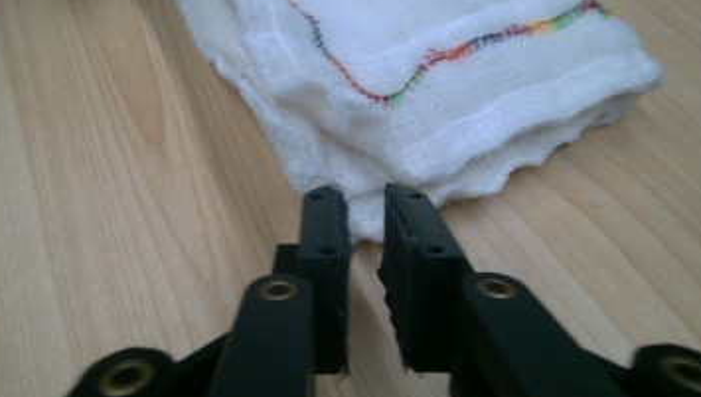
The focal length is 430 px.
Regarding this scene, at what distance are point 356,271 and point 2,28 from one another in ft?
0.532

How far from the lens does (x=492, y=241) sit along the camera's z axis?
133 millimetres

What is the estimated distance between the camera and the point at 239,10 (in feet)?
0.399

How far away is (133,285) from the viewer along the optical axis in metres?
0.115

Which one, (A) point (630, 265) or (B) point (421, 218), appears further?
(A) point (630, 265)

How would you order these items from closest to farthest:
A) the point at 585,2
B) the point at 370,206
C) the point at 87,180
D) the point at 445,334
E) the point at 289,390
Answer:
the point at 289,390, the point at 445,334, the point at 370,206, the point at 87,180, the point at 585,2

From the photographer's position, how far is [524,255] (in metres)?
0.132

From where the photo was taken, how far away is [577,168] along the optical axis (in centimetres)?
14.9

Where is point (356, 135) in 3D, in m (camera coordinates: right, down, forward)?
(0.001, -0.016, 0.106)

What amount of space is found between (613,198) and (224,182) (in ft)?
0.413

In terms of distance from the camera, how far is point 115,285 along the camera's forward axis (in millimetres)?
115

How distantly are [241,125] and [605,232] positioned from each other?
4.79 inches

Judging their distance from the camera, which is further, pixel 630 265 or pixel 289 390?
pixel 630 265

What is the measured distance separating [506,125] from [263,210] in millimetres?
76

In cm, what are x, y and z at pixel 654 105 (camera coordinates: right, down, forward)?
(11.4, -3.5, 16.6)

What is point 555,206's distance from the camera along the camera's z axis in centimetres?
14.1

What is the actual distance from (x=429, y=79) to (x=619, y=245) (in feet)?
0.255

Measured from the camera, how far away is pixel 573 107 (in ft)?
0.463

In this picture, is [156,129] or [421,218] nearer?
[421,218]

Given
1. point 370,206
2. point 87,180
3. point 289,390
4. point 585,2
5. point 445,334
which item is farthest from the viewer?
point 585,2

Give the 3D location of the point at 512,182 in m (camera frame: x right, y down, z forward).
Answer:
(0.053, -0.005, 0.144)

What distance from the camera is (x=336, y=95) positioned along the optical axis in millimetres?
104

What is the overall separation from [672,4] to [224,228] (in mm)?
214
